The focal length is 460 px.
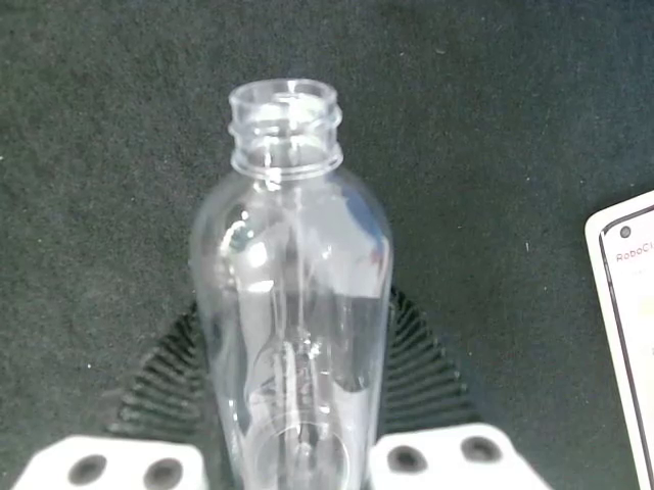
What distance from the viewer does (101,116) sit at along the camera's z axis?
16.6 cm

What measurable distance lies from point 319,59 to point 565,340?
155 mm

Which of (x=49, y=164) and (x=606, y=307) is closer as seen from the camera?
(x=49, y=164)

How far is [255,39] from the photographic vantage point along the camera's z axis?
16.8 cm

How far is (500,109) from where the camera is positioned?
0.594 feet

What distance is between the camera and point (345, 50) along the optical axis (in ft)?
0.563

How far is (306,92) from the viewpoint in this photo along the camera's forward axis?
172 millimetres

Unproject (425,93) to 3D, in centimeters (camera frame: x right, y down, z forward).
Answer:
(4.0, -5.6, 17.7)

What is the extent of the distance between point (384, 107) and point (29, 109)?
5.01 inches

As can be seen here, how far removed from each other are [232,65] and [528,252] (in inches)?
5.44

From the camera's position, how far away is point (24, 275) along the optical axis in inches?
6.74

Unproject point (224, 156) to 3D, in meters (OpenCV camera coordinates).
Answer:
(-0.036, -0.031, 0.172)

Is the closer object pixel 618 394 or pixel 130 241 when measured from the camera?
pixel 130 241

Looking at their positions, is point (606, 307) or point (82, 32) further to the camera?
point (606, 307)

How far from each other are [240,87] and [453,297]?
0.386 feet

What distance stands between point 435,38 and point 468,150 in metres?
0.044

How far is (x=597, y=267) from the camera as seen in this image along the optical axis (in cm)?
19.3

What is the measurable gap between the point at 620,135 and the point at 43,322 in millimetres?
238

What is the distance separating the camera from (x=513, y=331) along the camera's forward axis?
0.196 meters

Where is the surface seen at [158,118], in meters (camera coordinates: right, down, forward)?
(-0.058, -0.044, 0.168)

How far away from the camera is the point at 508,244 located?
0.623ft
